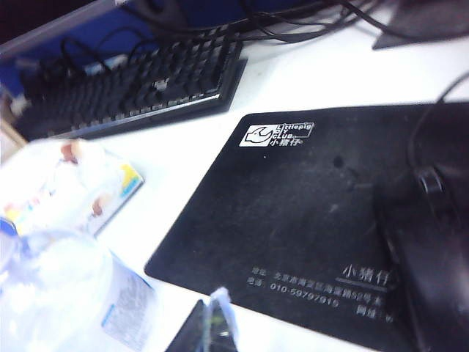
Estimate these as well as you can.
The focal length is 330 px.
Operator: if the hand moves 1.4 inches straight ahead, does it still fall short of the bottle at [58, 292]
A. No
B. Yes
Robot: B.
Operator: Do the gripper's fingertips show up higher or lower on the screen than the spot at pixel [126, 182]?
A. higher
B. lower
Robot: B.
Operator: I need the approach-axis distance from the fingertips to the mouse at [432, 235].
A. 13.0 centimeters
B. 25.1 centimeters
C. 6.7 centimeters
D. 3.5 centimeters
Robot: C.
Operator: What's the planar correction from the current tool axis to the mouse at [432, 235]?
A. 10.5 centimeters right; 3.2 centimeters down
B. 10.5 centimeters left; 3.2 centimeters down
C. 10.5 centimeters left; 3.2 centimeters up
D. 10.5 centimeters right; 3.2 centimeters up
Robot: A.
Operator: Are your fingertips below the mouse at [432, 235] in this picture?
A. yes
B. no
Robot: A.
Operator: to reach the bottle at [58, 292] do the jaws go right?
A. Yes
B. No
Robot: B.
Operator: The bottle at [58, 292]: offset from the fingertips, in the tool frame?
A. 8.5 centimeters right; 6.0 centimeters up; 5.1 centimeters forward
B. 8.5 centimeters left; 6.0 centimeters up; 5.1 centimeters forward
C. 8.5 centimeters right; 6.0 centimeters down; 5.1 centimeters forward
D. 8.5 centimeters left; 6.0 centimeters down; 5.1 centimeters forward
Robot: D.
